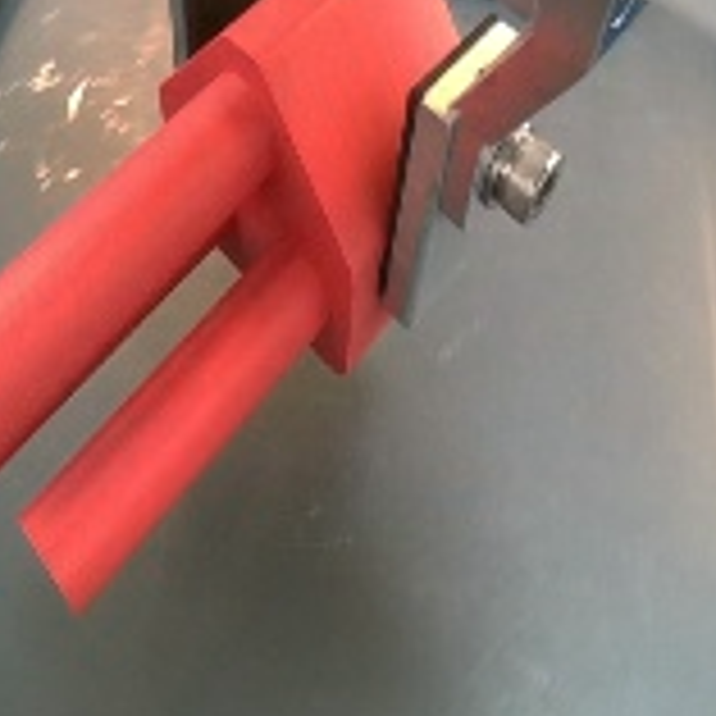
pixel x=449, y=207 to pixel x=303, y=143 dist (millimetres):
27
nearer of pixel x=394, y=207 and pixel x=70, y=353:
pixel x=70, y=353
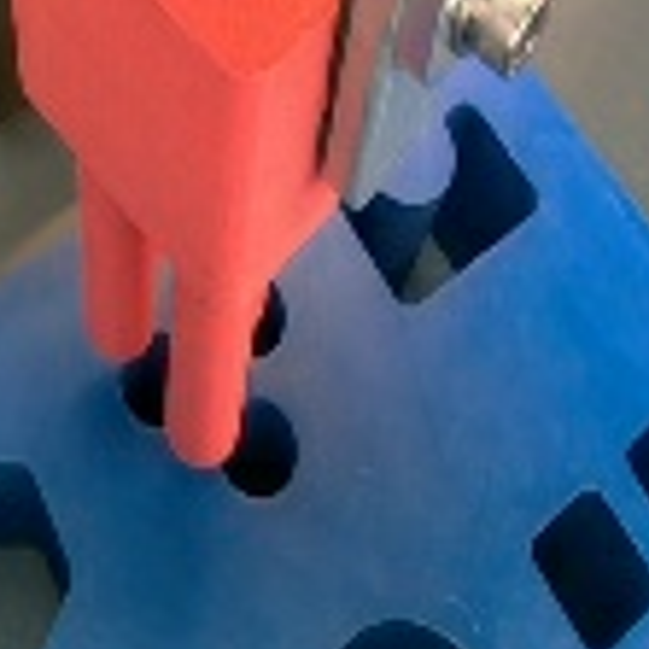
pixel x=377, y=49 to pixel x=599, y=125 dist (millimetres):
248
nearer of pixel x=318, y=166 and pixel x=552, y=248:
pixel x=318, y=166
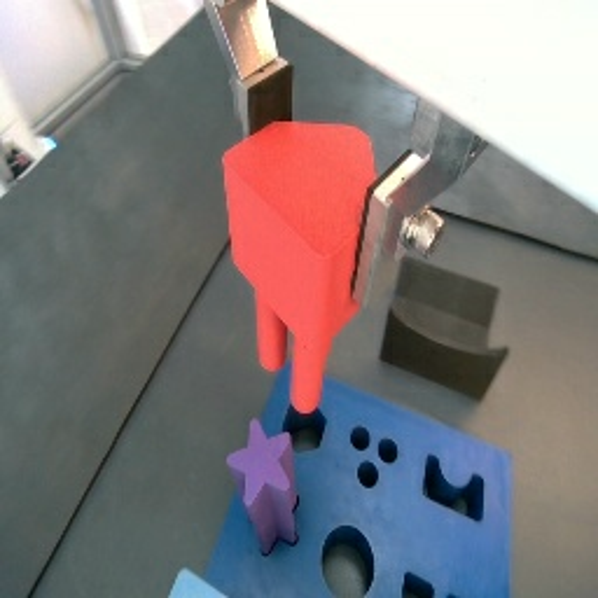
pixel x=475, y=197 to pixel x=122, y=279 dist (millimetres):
496
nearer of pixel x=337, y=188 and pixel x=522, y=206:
pixel x=337, y=188
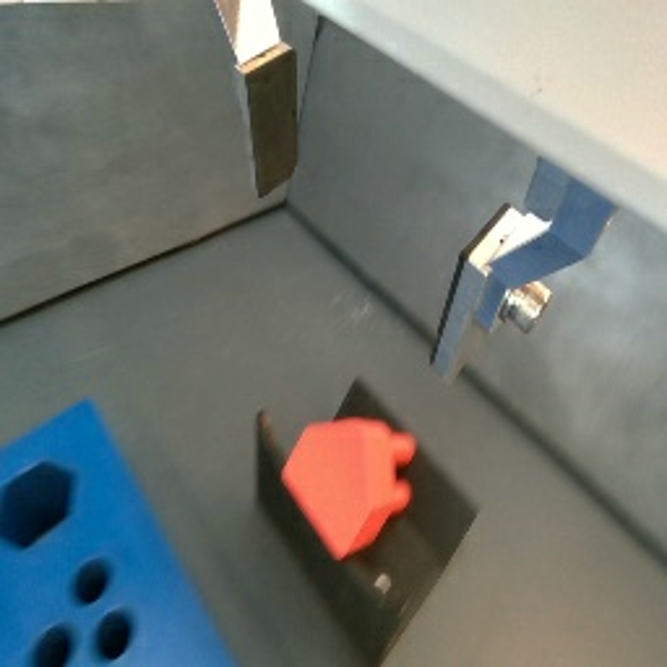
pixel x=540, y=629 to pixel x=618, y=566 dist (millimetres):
88
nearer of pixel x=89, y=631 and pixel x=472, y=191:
pixel x=89, y=631
